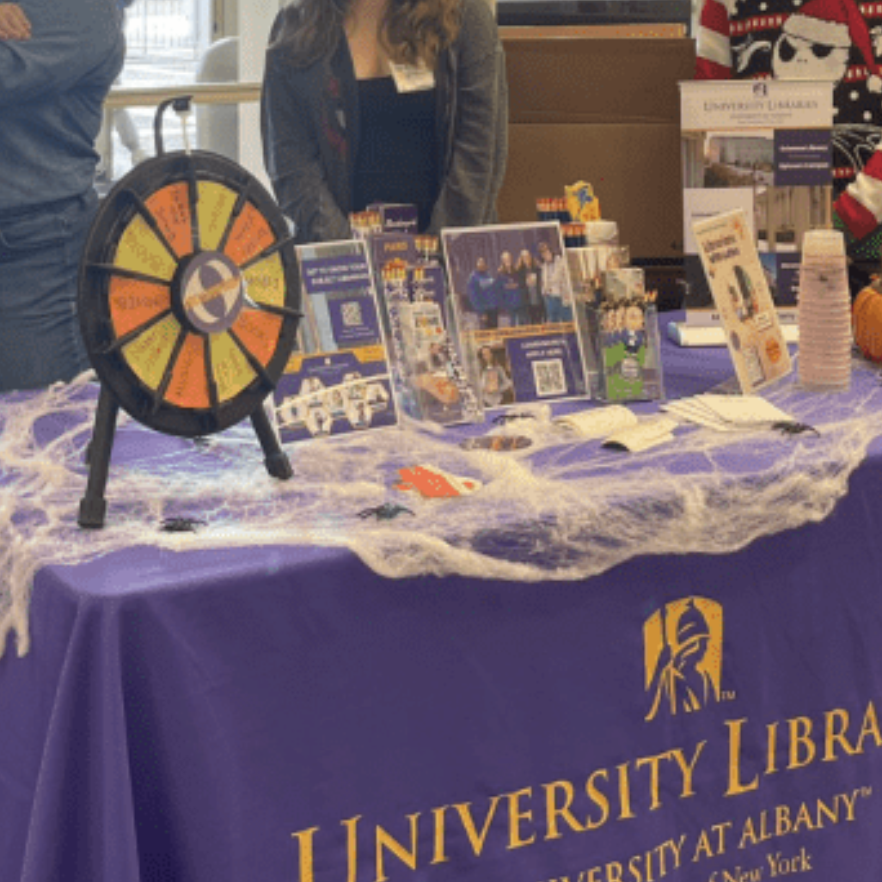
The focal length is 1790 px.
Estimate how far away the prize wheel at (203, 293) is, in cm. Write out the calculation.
Edge pixels: (194, 151), (192, 437)
True span ≈ 31.6 cm
Span in the image = √((194 − 192)² + (437 − 151)²) = 286 px
Distance = focal length × true span ÷ span in the image = 1790 × 31.6 ÷ 286 = 197.8 cm
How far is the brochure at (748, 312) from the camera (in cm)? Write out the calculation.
Edge pixels: (719, 213), (768, 384)
True span ≈ 24.4 cm
Span in the image = √((768 − 719)² + (384 − 213)²) = 178 px
Distance = focal length × true span ÷ span in the image = 1790 × 24.4 ÷ 178 = 245.4 cm
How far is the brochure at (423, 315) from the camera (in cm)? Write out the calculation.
Edge pixels: (403, 232), (442, 423)
True span ≈ 25.7 cm
Span in the image = √((442 − 403)² + (423 − 232)²) = 195 px
Distance = focal length × true span ÷ span in the image = 1790 × 25.7 ÷ 195 = 235.9 cm
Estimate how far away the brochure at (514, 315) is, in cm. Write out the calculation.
Edge pixels: (499, 224), (527, 403)
True span ≈ 24.3 cm
Span in the image = √((527 − 499)² + (403 − 224)²) = 181 px
Distance = focal length × true span ÷ span in the image = 1790 × 24.3 ÷ 181 = 240.3 cm
